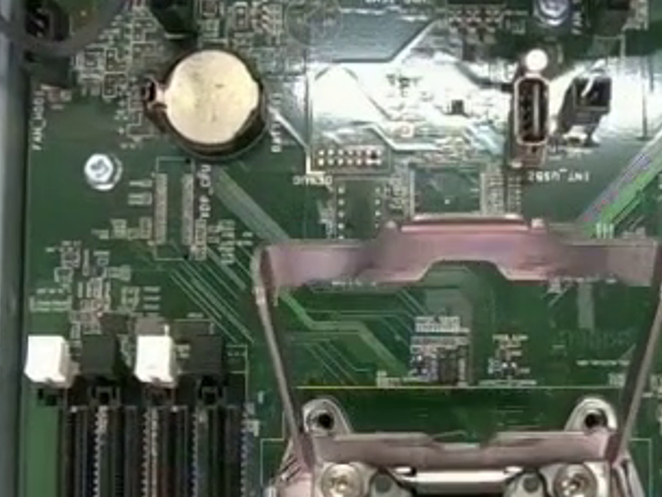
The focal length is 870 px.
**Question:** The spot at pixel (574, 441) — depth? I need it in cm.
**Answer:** About 17 cm.

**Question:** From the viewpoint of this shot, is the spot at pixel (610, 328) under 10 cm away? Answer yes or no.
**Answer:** no

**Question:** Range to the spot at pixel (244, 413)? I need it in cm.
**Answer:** The depth is 18 cm.

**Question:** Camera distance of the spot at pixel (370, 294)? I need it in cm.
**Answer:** Roughly 18 cm.

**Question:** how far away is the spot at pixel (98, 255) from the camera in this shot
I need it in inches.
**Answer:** Roughly 7 in.

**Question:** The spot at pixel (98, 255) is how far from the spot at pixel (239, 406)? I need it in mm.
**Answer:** 44 mm

